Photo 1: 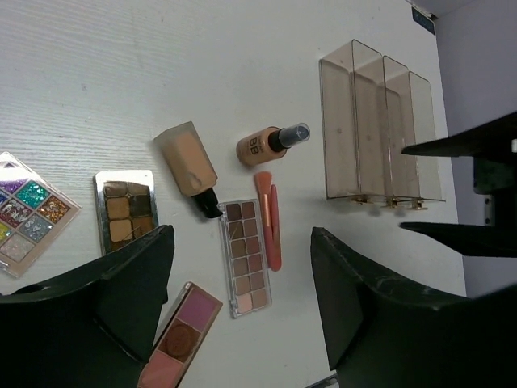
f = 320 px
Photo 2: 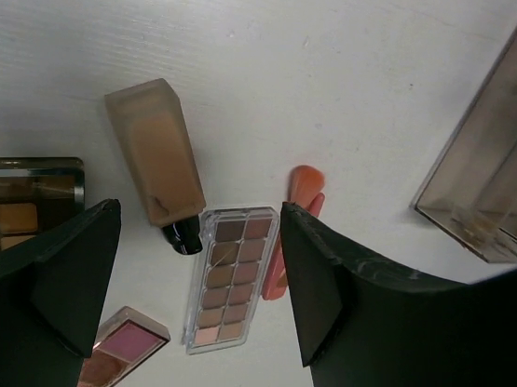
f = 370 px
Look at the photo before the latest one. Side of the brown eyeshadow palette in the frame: left.
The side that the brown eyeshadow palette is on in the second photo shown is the left.
